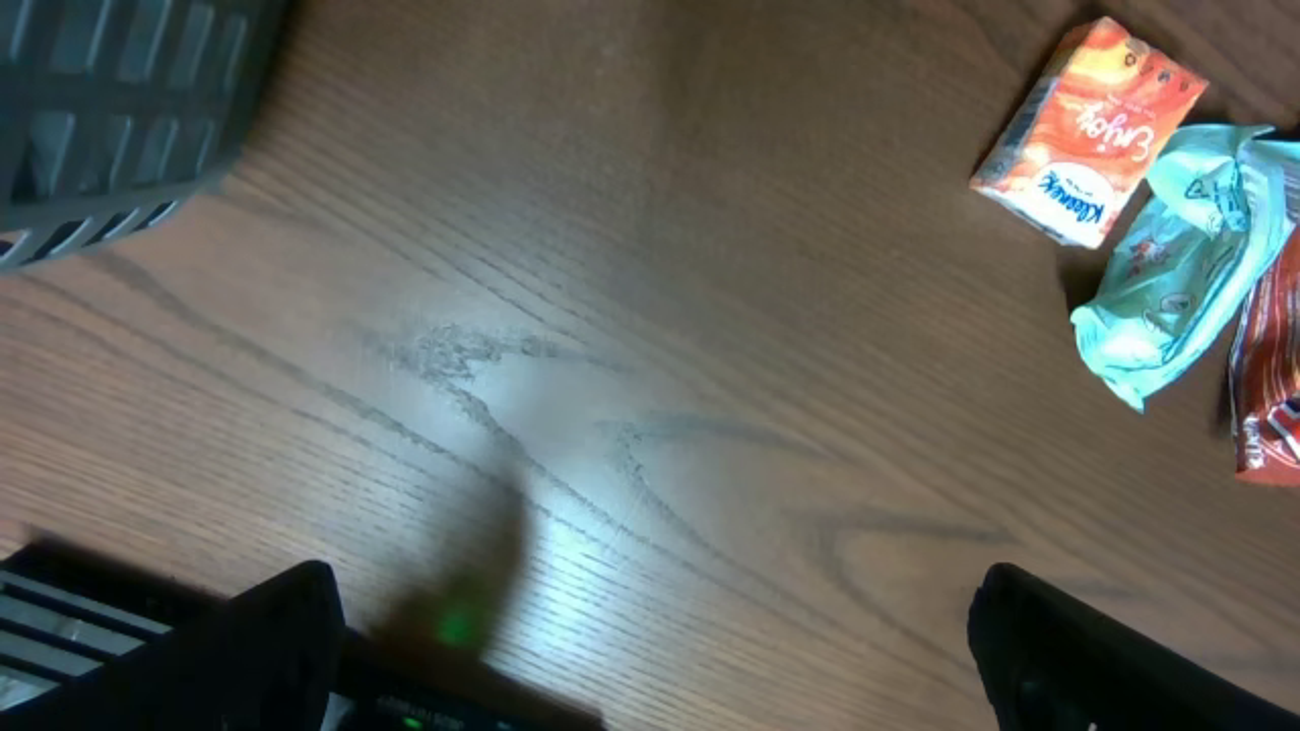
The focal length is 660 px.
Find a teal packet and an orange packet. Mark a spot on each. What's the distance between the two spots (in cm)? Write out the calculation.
Teal packet: pixel (1203, 242), depth ≈ 26.6 cm
Orange packet: pixel (1112, 98), depth ≈ 25.2 cm
Difference across the image ≈ 7.1 cm
Depth difference = 26.6 - 25.2 = 1.4 cm
Total distance = √(difference across the image² + depth difference²) = √(7.1² + 1.4²) = 7.2 cm
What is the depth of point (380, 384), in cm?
30.6
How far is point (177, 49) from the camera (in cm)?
19.4
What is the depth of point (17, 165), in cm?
15.8
